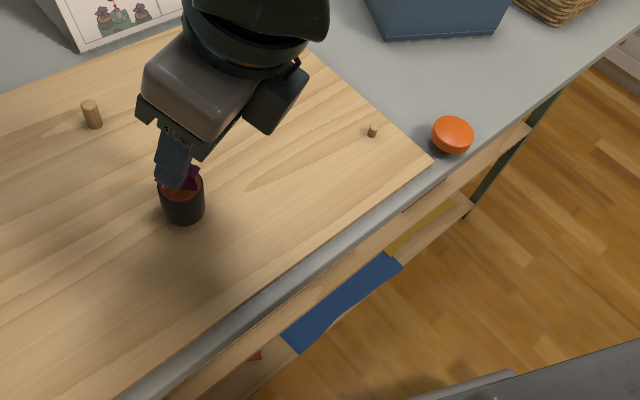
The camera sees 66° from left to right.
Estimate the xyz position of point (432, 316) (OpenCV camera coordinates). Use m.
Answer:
(0.299, 0.310, 1.303)

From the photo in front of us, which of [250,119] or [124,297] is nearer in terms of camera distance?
[250,119]

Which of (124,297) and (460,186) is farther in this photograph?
(460,186)

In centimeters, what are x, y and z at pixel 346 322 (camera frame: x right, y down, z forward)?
(6.8, 31.5, 125.8)

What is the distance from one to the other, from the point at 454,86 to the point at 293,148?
24.8cm

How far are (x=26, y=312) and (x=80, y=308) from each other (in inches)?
1.60

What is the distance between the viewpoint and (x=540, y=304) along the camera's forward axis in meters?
1.37

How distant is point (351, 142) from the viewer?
0.55 metres

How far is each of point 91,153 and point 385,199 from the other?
0.30 metres

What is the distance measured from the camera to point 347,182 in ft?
1.69

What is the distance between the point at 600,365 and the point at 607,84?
1.98 metres

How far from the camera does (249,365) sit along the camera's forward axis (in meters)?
1.08

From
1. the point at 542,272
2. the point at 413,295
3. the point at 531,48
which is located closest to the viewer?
the point at 531,48

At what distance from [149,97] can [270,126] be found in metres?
0.07

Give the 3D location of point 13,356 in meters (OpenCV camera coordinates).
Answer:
(-0.236, 0.120, 0.377)

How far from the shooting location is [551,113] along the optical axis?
5.962 ft

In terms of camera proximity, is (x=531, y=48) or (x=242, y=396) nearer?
(x=531, y=48)

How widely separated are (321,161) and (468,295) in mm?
971

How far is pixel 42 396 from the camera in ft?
1.20

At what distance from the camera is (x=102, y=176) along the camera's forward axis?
1.562 feet

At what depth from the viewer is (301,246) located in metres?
0.47

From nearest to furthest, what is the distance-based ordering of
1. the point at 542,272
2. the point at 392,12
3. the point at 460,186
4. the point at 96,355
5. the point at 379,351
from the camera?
the point at 96,355, the point at 392,12, the point at 460,186, the point at 379,351, the point at 542,272

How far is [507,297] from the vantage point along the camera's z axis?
1.37 metres
